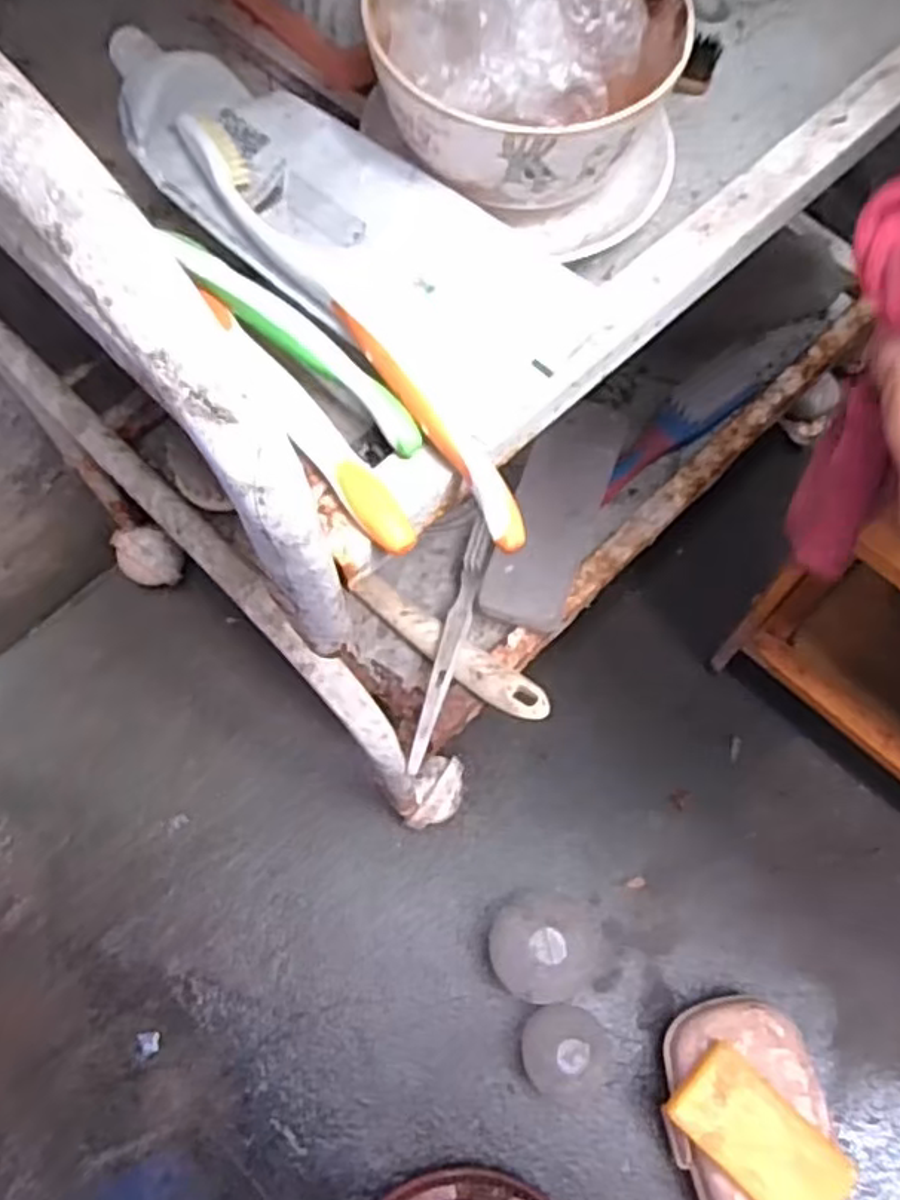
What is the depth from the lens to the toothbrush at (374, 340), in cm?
25.0
